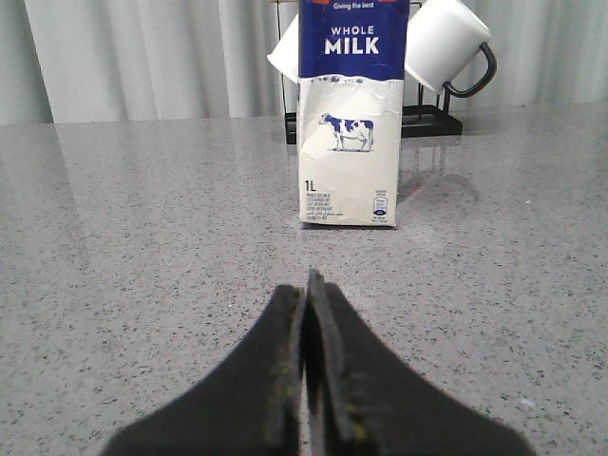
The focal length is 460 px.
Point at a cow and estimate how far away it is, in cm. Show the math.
Pixel: (345, 128)
Endpoints: (343, 150), (348, 119)
Size in the image = sqrt((348 - 343)^2 + (150 - 119)^2) = 31 px
Physical size: about 2.2 cm
Distance = focal length * physical size / size in the image = 460 * 2.2 / 31 = 32.6 cm
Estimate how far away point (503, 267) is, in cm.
29.6
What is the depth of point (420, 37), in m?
0.536
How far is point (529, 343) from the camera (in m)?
0.230
